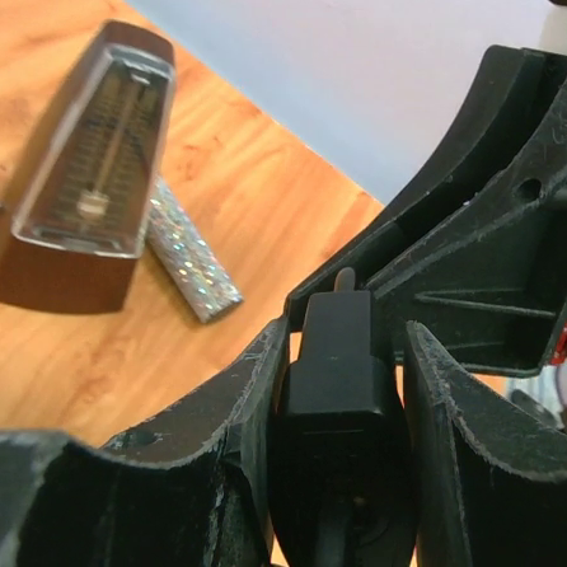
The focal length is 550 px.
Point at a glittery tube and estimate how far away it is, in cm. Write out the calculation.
Pixel: (176, 243)
Edge pixels: (163, 264), (201, 238)
Size in pixels = sqrt((201 - 163)**2 + (264 - 238)**2) = 46 px
Actual size ~ 3.7 cm
Distance = focal length * actual size / size in pixels = 550 * 3.7 / 46 = 44.2 cm
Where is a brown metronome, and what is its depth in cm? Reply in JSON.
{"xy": [68, 242], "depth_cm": 35.4}
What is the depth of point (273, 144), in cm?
65.8
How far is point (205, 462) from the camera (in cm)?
6.0
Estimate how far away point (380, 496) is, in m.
0.106
